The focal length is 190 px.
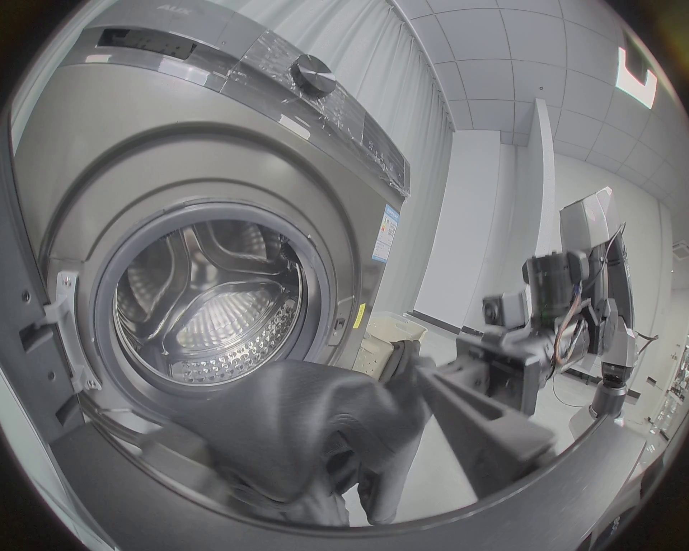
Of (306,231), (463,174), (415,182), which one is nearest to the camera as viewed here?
(306,231)

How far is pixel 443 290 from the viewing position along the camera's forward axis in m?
2.226

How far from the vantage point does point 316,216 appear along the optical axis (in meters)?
0.252

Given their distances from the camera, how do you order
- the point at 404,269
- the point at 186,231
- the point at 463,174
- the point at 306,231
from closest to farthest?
the point at 306,231 → the point at 186,231 → the point at 404,269 → the point at 463,174

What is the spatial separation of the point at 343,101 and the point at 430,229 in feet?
7.270

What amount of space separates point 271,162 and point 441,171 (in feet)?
8.520

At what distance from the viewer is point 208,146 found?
0.431 ft

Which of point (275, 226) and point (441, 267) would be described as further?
point (441, 267)

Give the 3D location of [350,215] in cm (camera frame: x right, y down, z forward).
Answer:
(0.9, -9.1, 28.5)

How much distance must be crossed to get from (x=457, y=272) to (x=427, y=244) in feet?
1.736

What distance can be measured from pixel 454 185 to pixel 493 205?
1.943 ft

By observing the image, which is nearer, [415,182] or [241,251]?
[241,251]

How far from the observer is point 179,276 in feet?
1.129

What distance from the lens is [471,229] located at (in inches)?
81.61

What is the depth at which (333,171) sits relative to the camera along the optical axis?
0.236 metres

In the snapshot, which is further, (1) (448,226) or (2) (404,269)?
(1) (448,226)

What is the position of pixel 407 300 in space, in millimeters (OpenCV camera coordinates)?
(759, 318, 2171)

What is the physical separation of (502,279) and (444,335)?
3.484 feet

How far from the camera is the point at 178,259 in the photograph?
33.4 cm

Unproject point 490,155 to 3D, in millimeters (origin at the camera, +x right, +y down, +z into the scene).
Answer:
(2062, -1678, 1917)

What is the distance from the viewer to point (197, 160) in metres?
0.131

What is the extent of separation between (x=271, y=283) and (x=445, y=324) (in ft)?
7.521

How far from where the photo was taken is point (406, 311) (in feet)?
7.458
